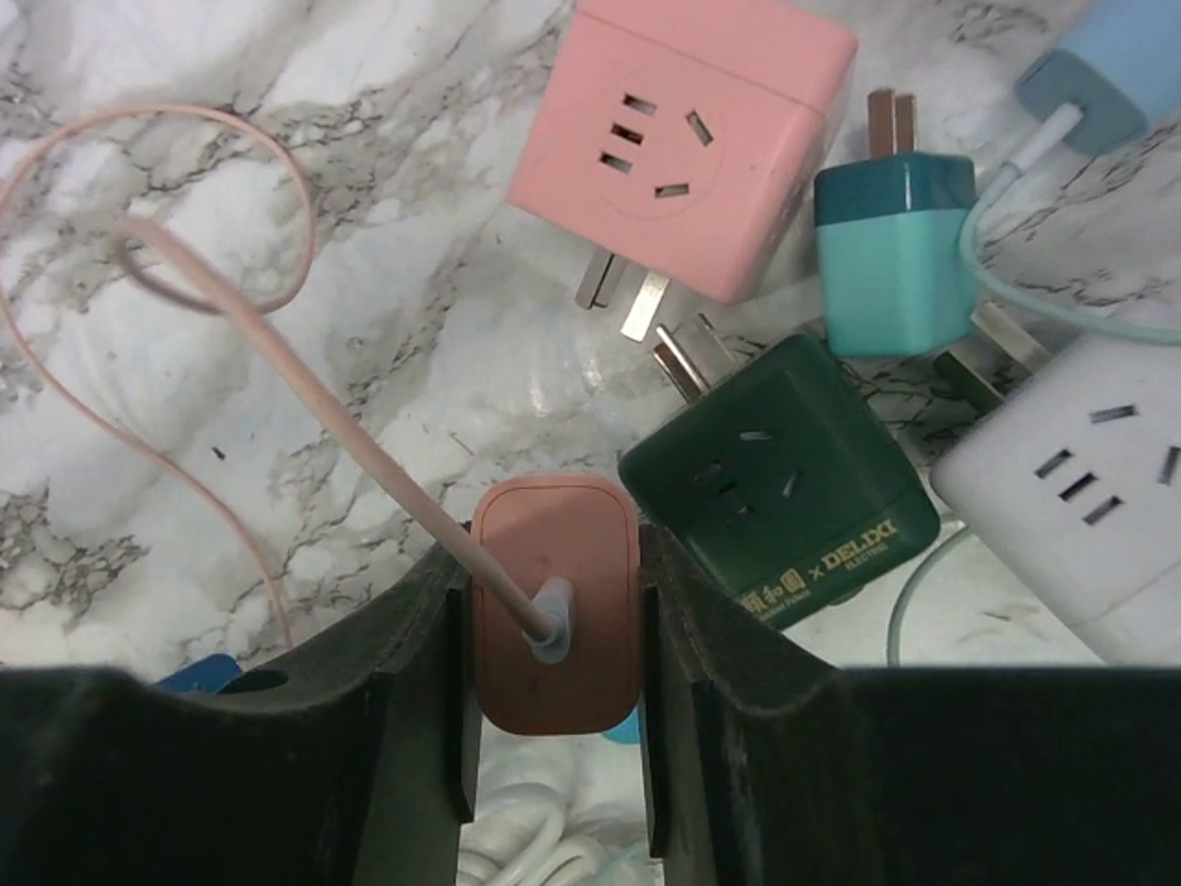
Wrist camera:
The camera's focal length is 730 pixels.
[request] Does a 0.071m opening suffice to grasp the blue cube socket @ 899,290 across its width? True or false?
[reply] True.
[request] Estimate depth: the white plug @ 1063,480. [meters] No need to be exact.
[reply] 0.15m.
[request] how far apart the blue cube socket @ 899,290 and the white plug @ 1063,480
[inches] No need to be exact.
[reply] 2in.
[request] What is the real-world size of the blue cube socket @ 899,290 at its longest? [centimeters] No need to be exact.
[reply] 4cm.
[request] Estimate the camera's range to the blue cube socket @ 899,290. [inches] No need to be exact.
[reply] 6in.
